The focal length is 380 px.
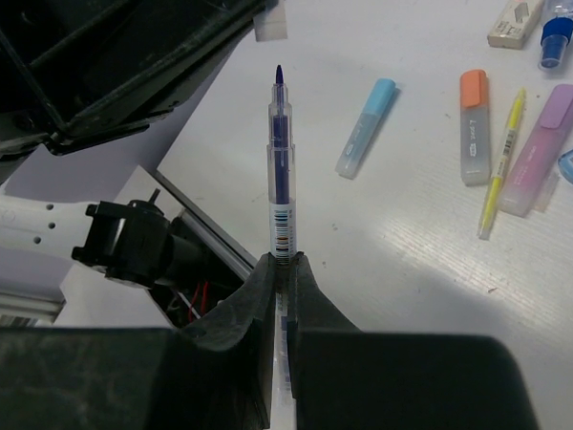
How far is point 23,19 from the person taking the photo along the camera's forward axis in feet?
0.409

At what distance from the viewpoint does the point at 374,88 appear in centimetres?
41.5

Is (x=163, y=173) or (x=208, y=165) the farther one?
(x=163, y=173)

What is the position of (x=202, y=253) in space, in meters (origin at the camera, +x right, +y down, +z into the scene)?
(-0.106, 0.049, 0.483)

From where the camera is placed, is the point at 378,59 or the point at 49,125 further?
the point at 378,59

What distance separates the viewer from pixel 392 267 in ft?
1.135

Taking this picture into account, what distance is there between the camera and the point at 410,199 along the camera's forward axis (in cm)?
36.0

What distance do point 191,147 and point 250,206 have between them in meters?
0.202

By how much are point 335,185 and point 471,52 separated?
19.6 cm

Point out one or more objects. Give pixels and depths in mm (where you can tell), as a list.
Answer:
- purple marker (541, 148): 293 mm
- orange marker (474, 126): 334 mm
- thin clear pen (280, 172)
- yellow pen (500, 164): 313 mm
- blue marker (366, 127): 406 mm
- cap (270, 24): 114 mm

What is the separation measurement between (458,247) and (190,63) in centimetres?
27.5

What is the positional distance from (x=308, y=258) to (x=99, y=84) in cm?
30.3

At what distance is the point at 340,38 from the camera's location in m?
0.505

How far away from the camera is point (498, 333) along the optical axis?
27.6cm

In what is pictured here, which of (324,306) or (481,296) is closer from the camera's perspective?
(324,306)

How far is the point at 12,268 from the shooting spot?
0.649 meters

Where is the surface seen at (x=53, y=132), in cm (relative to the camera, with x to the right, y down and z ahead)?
(-8.1, -2.9, 13.2)

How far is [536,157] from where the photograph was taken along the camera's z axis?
294 mm
